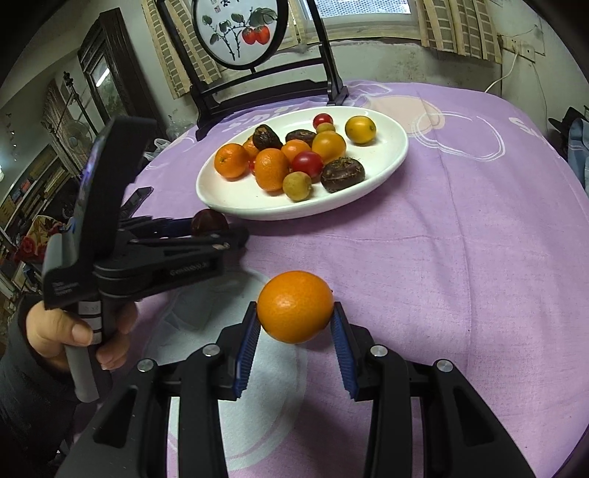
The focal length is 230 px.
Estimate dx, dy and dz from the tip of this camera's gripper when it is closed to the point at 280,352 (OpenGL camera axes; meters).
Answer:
(-0.011, -0.031, -0.011)

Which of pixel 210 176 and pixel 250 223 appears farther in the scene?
pixel 210 176

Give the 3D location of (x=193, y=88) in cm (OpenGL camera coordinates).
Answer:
(-26.2, 41.3, -42.2)

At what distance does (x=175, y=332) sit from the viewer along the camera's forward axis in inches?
6.69

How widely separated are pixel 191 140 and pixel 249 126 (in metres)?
0.209

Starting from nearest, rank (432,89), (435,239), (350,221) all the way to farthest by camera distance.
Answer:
(435,239) < (350,221) < (432,89)

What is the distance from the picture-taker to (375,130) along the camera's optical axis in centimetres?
23.3

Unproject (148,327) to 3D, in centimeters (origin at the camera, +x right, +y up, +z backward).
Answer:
(-14.6, -7.5, -18.0)

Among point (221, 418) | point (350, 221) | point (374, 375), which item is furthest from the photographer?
point (350, 221)

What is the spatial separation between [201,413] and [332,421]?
0.304 ft

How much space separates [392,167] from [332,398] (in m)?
0.177

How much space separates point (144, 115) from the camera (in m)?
1.084

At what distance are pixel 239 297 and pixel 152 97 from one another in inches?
69.18

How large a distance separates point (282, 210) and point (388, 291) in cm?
9.6

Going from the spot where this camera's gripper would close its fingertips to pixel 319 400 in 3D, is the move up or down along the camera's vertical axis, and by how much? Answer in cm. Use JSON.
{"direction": "down", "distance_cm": 5.4}

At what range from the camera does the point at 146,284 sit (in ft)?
0.332

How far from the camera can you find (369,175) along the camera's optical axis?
21.3 centimetres

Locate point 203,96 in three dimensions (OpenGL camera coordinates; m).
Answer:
(-0.242, 0.402, -0.451)

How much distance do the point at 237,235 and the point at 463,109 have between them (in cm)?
42.8

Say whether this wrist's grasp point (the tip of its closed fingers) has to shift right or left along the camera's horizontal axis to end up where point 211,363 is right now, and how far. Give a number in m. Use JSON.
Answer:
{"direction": "left", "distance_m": 0.031}

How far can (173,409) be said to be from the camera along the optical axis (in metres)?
0.125

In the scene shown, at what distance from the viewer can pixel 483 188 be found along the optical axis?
0.166m

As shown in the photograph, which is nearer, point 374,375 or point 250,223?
point 374,375

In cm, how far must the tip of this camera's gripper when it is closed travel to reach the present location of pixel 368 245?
8.2

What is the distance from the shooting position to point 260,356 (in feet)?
0.466

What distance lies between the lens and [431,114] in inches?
10.49

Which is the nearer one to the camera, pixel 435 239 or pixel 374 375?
pixel 374 375
